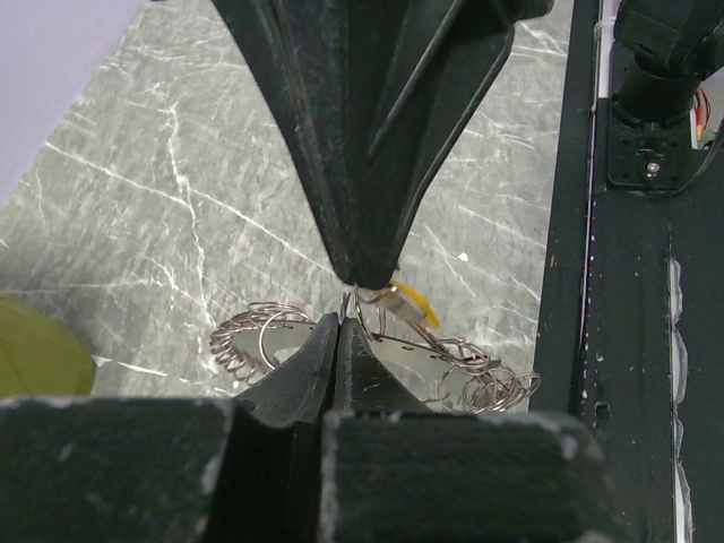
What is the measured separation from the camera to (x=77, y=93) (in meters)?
0.69

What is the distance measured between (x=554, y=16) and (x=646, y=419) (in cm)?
47.6

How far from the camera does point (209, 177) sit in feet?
1.78

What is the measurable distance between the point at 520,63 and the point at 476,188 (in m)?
0.18

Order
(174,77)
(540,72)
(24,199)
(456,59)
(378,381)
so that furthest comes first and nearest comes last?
1. (174,77)
2. (24,199)
3. (540,72)
4. (456,59)
5. (378,381)

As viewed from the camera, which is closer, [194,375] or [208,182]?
[194,375]

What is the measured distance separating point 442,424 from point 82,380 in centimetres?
49.6

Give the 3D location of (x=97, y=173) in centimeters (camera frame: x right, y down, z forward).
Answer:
(-35.6, -13.6, 59.4)

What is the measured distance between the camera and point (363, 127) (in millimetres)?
101

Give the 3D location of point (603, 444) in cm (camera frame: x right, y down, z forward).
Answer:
(18.1, 12.6, 32.7)

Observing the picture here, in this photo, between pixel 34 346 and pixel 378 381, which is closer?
pixel 378 381

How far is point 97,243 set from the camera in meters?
0.54

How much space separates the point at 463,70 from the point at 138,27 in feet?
2.71

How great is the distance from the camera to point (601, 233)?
0.40 metres

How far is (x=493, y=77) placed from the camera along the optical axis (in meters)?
0.12

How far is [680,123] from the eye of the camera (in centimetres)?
42.2

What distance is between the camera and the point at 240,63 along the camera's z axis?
63.4 cm

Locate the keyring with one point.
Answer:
(464, 379)
